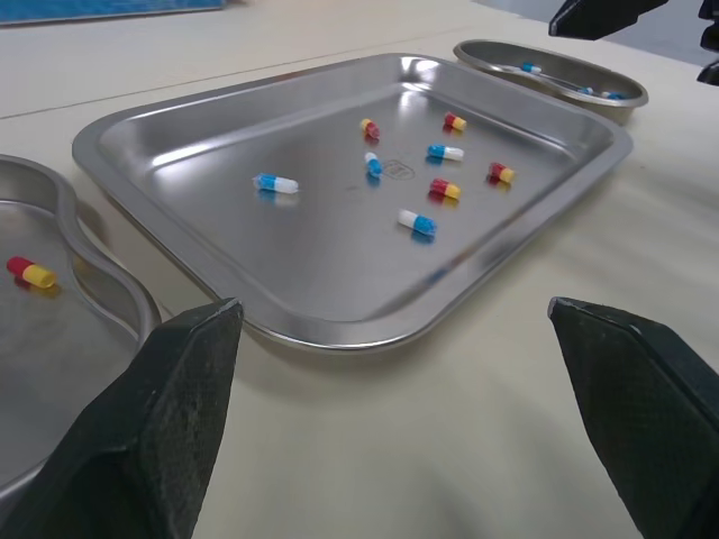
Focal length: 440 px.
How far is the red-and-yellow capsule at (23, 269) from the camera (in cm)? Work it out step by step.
True span ≈ 2.0 cm
Edge pixels: (7, 262), (54, 283)
Span in the image = √((54 − 7)² + (283 − 262)²) = 51 px
Distance from the camera = focal length × true span ÷ span in the image = 440 × 2.0 ÷ 51 = 17.3 cm
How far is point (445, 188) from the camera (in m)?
0.252
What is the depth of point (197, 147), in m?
0.263
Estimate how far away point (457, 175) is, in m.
0.279
